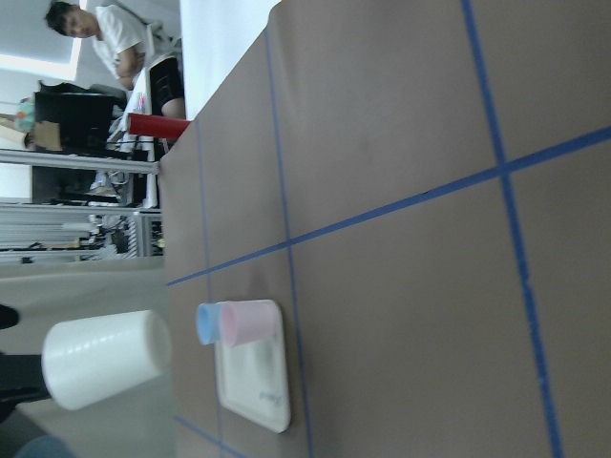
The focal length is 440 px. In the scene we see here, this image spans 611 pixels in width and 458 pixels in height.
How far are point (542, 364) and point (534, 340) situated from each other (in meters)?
0.02

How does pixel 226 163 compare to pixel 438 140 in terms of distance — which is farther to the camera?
pixel 226 163

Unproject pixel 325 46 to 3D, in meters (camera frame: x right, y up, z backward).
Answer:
(0.027, 0.262, -0.638)

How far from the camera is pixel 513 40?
389mm

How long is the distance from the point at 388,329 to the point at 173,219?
0.95m

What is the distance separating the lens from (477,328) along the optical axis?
16.56 inches

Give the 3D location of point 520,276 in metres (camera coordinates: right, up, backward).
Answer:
(0.186, -0.042, -0.383)

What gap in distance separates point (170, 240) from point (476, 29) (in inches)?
44.23

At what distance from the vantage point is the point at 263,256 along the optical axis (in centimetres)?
80.6

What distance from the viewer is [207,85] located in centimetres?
137.4

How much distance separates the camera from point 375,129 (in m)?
0.55

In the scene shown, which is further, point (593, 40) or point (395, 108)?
point (395, 108)

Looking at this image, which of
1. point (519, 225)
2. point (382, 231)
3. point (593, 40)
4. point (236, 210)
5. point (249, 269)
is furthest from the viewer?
point (236, 210)

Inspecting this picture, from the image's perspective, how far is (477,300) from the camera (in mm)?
421

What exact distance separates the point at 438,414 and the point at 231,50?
1.07 m

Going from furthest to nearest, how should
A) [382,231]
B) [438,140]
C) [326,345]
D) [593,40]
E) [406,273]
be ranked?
1. [326,345]
2. [382,231]
3. [406,273]
4. [438,140]
5. [593,40]

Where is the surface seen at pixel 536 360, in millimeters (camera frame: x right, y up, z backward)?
(193, -112, -371)

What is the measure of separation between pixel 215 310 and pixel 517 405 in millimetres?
556

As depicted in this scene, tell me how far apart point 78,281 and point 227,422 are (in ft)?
3.68

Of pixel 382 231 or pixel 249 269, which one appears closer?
pixel 382 231

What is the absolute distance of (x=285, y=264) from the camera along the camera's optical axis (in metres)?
0.74

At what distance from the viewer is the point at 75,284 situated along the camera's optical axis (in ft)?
5.78

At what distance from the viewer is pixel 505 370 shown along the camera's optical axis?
39.5 centimetres
